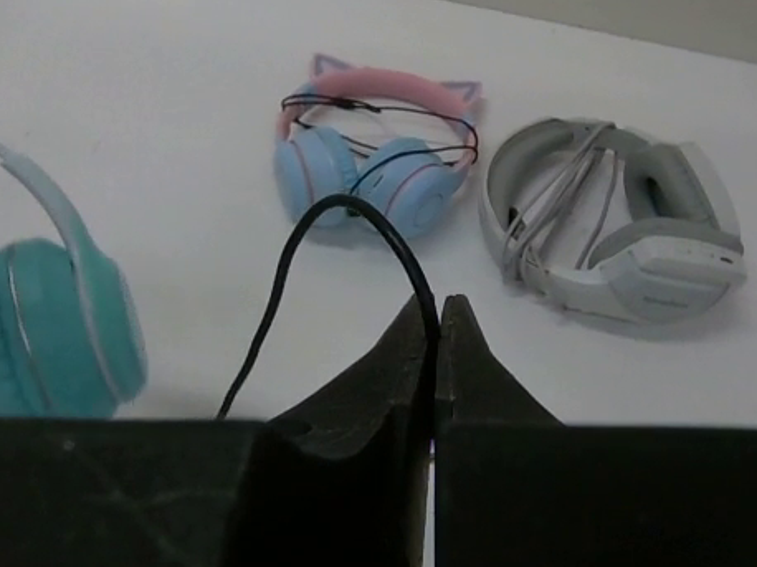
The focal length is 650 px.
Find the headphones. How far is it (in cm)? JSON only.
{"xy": [671, 263], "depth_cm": 46.5}
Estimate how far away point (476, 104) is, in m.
0.66
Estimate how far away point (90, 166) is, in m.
0.56
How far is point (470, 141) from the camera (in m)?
0.60
